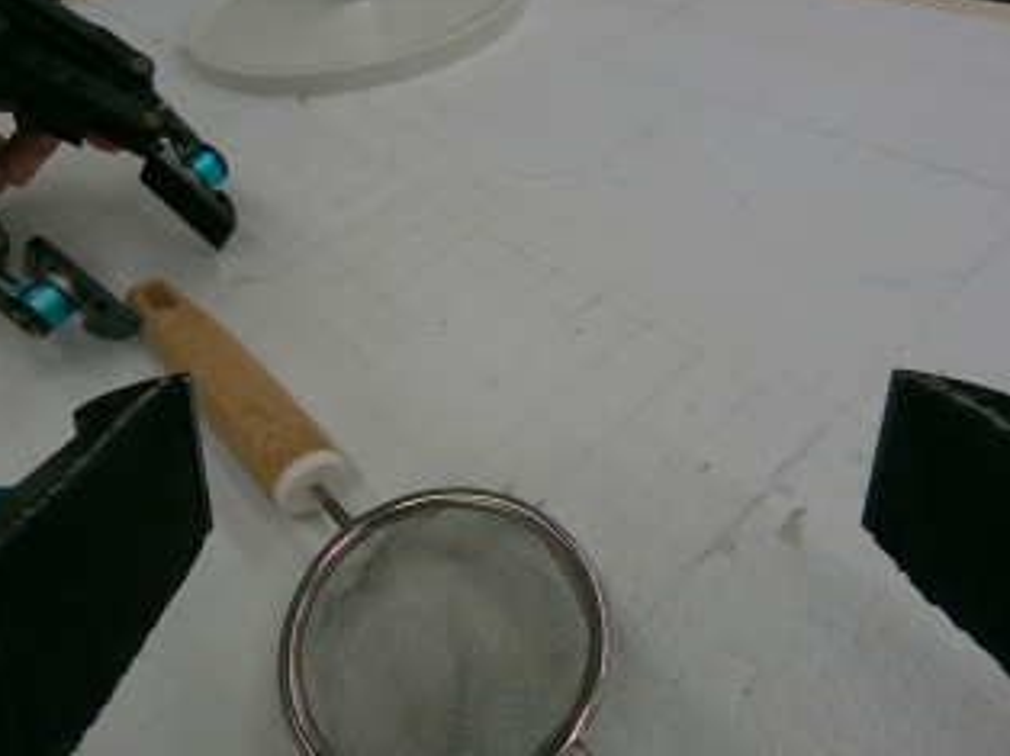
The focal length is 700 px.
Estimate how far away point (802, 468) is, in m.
0.17
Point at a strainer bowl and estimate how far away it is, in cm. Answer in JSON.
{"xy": [448, 625], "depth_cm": 15.6}
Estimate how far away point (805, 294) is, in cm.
21.2
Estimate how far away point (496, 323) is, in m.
0.22
